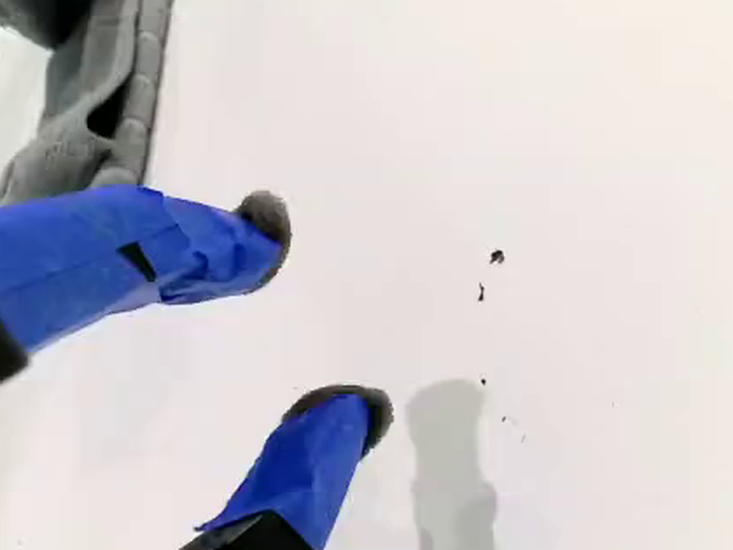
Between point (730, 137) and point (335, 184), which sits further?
point (335, 184)

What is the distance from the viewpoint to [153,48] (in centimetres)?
37.8

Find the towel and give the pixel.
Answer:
(79, 9)

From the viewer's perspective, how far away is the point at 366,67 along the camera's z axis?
0.25m

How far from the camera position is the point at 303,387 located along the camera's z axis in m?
0.21

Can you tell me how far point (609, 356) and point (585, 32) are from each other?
0.08 m

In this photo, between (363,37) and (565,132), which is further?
(363,37)

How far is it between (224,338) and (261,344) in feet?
0.07

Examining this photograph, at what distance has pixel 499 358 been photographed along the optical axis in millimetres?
163

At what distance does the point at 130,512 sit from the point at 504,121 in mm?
165

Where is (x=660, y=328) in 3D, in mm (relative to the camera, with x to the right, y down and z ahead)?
(52, 9, 138)

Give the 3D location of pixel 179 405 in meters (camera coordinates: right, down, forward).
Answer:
(-0.059, 0.041, 0.252)

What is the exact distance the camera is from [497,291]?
0.17 m

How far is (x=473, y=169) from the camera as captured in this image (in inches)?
7.55

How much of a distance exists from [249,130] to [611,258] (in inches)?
6.66

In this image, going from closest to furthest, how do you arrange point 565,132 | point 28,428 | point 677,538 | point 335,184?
point 677,538 < point 565,132 < point 335,184 < point 28,428

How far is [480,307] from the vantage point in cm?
17.2

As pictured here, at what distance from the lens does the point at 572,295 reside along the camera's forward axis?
6.09 inches
